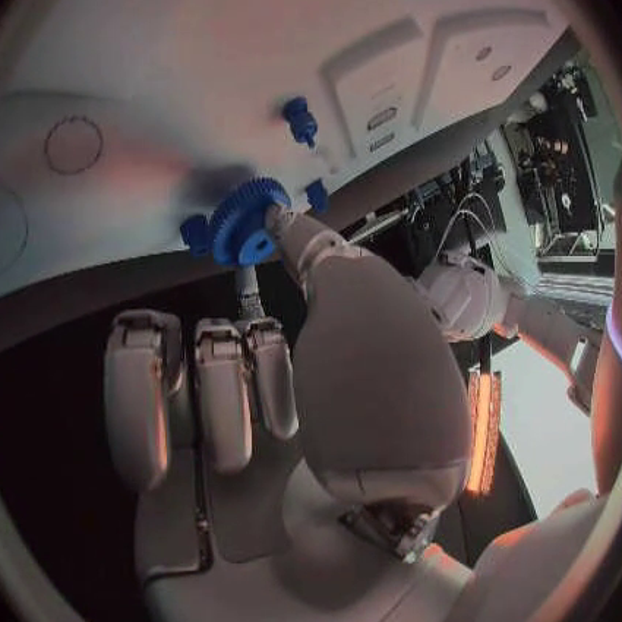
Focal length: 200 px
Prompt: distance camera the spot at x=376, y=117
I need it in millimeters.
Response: 108 millimeters or so.

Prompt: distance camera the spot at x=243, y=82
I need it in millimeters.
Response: 55 millimeters or so.

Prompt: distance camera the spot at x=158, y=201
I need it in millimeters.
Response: 86 millimeters or so.

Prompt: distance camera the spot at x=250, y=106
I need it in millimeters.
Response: 68 millimeters or so.

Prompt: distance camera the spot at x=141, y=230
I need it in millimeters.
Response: 95 millimeters or so.

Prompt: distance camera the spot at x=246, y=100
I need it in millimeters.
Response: 64 millimeters or so.

